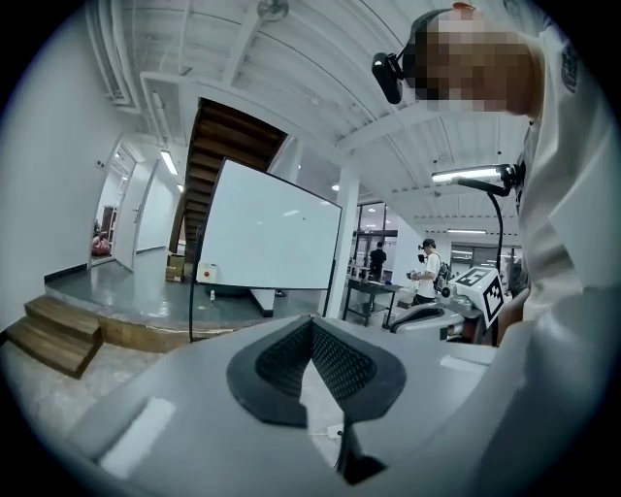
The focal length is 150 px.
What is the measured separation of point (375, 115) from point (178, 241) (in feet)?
12.48

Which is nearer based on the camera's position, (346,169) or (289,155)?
(289,155)

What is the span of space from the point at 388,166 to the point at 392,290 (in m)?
2.19

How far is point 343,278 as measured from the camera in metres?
2.05

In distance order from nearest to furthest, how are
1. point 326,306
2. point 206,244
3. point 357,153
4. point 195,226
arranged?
point 206,244 < point 326,306 < point 357,153 < point 195,226

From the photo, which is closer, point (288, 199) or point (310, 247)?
point (288, 199)

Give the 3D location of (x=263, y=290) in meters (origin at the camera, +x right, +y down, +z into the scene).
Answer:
(-0.603, 0.580, 1.790)

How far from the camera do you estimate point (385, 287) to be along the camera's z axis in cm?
220.6

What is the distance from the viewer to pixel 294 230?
1231mm

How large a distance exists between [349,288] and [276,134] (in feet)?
8.93

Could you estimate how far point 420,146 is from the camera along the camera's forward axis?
1.56 meters

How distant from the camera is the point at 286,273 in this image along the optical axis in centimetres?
120.6

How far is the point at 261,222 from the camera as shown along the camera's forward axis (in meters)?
1.06

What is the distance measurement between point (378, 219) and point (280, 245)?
4.94m

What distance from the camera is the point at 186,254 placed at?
2.81 m

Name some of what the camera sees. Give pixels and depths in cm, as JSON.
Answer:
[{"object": "eraser", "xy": [206, 274], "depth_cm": 76.0}]

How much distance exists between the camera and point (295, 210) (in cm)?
122.4

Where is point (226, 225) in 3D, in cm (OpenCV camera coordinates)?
(-57.1, -13.7, 91.6)
